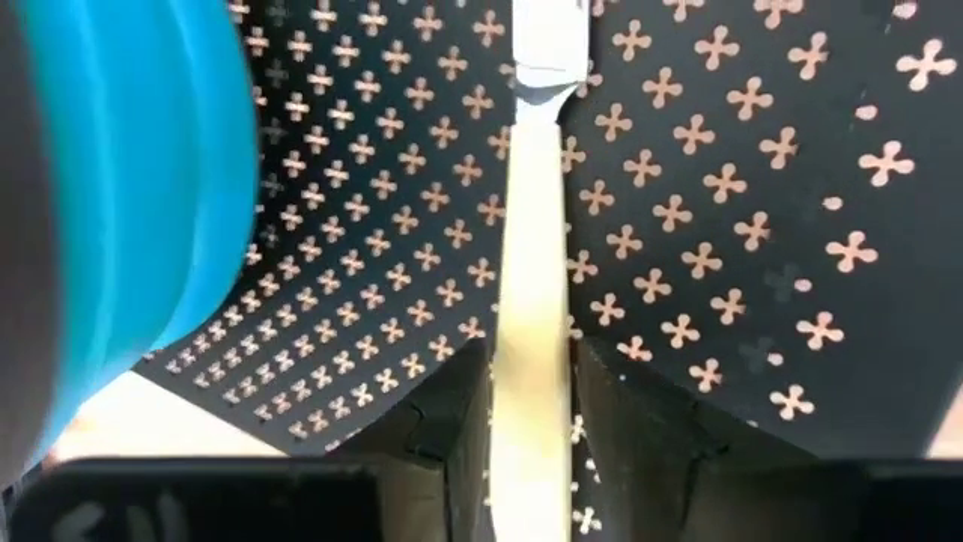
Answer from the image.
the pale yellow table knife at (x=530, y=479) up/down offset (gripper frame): down by 1 inch
